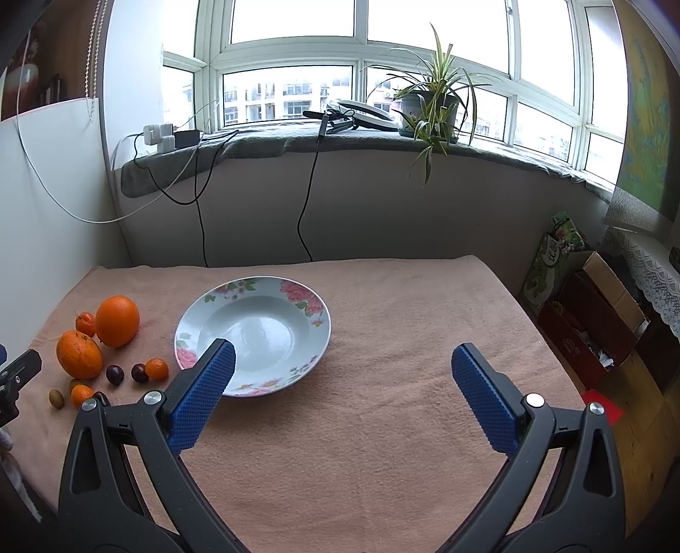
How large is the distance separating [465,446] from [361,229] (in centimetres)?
46.1

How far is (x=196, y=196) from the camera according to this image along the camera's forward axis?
0.482 metres

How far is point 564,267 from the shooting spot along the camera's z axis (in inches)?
21.58

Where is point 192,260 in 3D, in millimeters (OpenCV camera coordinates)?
(-356, -19, 554)

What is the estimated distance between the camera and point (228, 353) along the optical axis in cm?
9.9

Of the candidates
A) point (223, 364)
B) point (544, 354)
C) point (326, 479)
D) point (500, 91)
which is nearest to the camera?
point (223, 364)

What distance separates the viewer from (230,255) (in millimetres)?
556

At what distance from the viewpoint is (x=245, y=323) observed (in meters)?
0.307

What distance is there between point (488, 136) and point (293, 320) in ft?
5.031

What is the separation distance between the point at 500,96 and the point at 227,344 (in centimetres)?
169.7

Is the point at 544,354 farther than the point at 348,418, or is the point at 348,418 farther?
the point at 544,354

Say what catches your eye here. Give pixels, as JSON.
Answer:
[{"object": "potted plant", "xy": [429, 106]}]

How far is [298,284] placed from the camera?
332mm

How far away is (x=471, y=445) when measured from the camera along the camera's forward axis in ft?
0.581

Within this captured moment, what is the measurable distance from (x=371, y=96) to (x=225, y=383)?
1.338 meters

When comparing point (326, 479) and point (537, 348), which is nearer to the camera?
point (326, 479)

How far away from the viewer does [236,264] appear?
569mm

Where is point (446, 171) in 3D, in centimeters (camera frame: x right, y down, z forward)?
(22.9, -21.0, 51.0)
